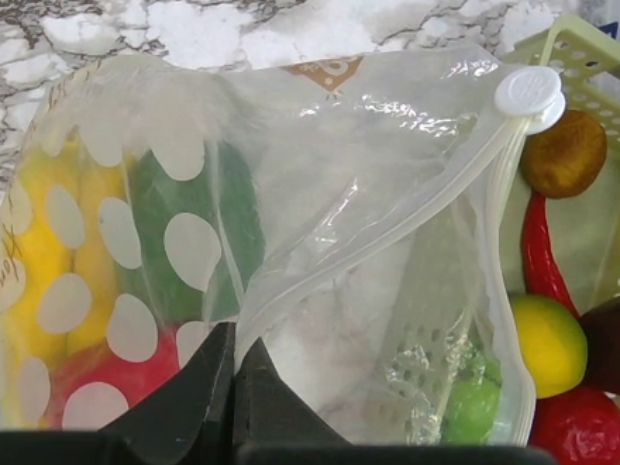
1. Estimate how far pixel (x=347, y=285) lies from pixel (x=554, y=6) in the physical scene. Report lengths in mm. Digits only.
281
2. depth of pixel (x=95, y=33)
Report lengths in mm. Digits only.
310
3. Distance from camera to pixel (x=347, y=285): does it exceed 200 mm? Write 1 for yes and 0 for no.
1
